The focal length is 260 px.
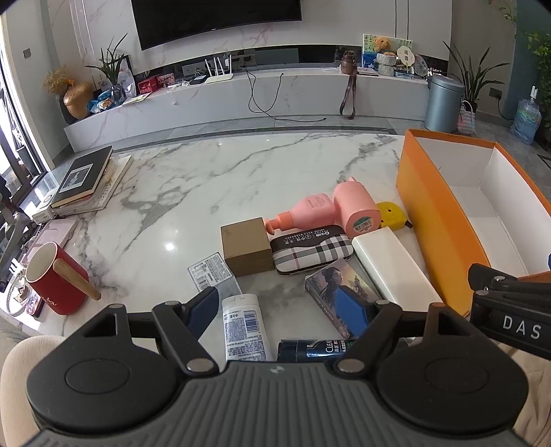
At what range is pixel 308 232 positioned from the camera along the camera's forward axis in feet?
1.179

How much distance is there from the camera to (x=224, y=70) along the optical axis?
163.2 centimetres

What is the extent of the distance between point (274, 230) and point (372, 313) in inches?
11.73

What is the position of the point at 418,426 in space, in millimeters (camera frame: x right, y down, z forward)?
(30, 42, 36)

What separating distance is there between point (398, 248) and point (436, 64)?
2.084 metres

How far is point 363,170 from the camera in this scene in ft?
1.607

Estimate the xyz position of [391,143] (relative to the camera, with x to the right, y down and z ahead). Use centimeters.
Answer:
(28.1, -21.2, 56.3)

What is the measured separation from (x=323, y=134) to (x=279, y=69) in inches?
55.08

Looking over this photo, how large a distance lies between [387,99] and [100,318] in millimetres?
1940

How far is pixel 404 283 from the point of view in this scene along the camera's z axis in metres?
0.276

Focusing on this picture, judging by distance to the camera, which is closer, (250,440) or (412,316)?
(250,440)

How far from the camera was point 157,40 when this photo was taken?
1.398 metres

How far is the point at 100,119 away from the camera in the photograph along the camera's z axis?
1.721 meters

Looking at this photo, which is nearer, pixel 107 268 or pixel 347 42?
pixel 107 268

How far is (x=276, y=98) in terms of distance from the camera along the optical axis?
5.308 feet

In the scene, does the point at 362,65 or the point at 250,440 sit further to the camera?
the point at 362,65

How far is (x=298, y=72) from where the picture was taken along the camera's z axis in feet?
5.058

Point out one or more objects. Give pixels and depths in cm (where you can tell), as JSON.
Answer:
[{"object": "clear labelled packet", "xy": [209, 271]}, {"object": "dark bottle", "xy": [313, 349], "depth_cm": 23.4}, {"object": "picture box", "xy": [341, 288]}, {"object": "red mug", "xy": [57, 278]}, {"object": "white tube", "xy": [244, 326], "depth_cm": 26.1}, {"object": "marble table", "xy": [241, 172], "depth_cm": 51.8}]
